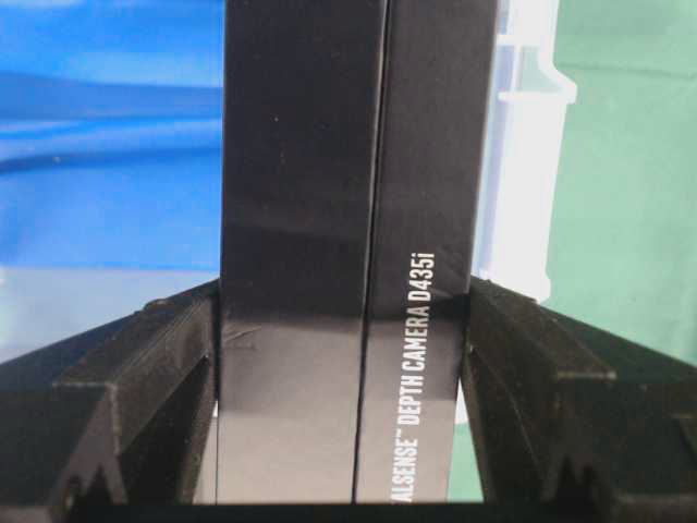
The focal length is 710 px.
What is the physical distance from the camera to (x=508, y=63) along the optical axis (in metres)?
0.260

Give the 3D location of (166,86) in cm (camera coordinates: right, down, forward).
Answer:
(-9.7, -9.9, 38.2)

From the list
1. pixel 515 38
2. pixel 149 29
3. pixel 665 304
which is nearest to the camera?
pixel 515 38

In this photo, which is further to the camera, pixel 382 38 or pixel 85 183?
pixel 85 183

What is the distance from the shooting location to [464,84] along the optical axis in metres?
0.126

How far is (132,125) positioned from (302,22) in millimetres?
290

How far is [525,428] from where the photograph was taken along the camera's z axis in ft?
0.381

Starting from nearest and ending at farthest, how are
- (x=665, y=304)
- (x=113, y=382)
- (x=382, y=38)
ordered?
1. (x=113, y=382)
2. (x=382, y=38)
3. (x=665, y=304)

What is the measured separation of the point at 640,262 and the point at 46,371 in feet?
1.371

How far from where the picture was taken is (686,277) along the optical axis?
45.2 centimetres

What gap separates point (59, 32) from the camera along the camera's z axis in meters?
0.371

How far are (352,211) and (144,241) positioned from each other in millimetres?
293

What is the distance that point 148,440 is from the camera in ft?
0.392

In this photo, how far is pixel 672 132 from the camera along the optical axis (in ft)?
1.402

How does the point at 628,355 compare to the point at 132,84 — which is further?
the point at 132,84

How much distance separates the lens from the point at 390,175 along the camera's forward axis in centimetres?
13.2

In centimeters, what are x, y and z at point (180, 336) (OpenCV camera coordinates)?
(-2.9, 1.2, 12.6)

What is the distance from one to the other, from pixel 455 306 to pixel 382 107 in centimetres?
4.3

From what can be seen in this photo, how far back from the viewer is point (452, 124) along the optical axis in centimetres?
12.9

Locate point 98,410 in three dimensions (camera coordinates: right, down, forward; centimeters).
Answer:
(-3.2, 1.8, 9.2)

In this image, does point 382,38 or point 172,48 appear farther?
point 172,48

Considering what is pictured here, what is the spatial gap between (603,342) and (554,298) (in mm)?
357

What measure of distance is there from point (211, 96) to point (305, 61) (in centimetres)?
27.5
